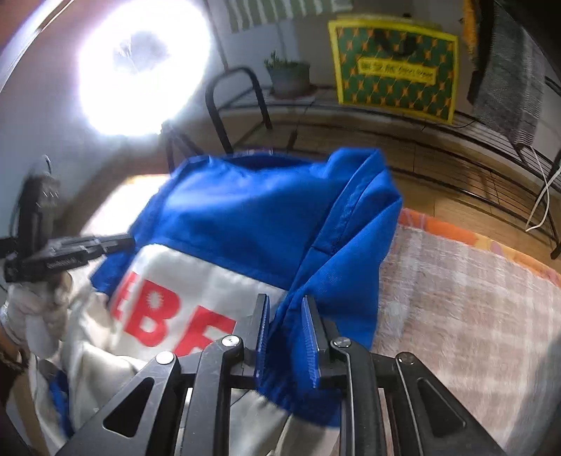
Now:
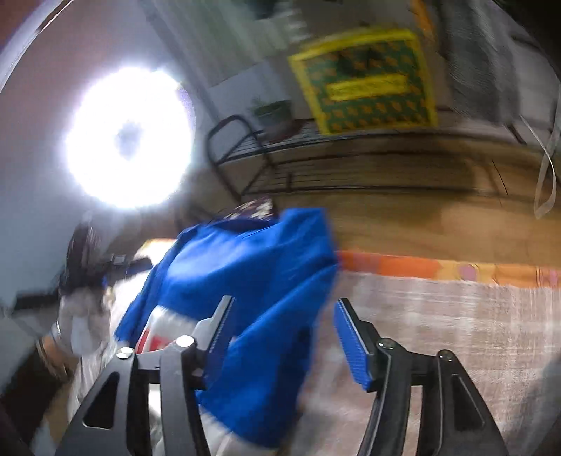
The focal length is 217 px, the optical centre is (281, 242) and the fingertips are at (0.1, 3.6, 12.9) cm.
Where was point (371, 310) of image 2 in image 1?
[424, 264]
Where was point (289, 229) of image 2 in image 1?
[340, 165]
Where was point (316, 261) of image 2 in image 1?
[383, 198]
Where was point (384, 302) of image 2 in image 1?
[434, 258]
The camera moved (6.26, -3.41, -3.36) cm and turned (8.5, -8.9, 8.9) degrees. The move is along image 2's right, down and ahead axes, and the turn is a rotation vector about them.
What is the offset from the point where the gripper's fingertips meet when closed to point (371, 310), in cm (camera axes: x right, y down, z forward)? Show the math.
In image 1: (424, 264)
Lens distortion: too large to triangulate
Depth by eye ≈ 14.5 cm
Right of the camera ≈ 6.7 cm
Down from the camera ≈ 5.1 cm
From the fingertips = (right, down, depth) - fingertips = (6.7, 5.1, 14.5) - (0.1, 3.6, 12.9) = (6.6, 1.5, 1.6) cm
Between the fingers? no
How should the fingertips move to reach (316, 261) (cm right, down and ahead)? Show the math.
In image 1: (383, 198)
Lens distortion: small
Without the rotation = (383, 198) rotated by (-8.5, 8.9, -8.9) degrees = (418, 210)
Disparity in x = 418 - 316 = 102 px
Pixels from centre = 418 - 281 = 137 px
Depth = (focal length × move right - pixels from centre × move ahead) / disparity = (217 × 6.26 - 137 × (-3.36)) / 102 = (1358.42 - (-460.32)) / 102 = 1818.74 / 102 = 17.8 cm
Right of the camera = (x - centre x) × depth / focal length = (316 - 281) × 17.8 / 217 = 2.9 cm
Down from the camera = (y - centre y) × depth / focal length = (261 - 242) × 17.8 / 217 = 1.6 cm
From the fingertips = (right, down, depth) - fingertips = (2.9, 1.6, 17.8) - (0.1, 3.6, 12.9) = (2.8, -2.0, 4.9) cm
Between the fingers? no
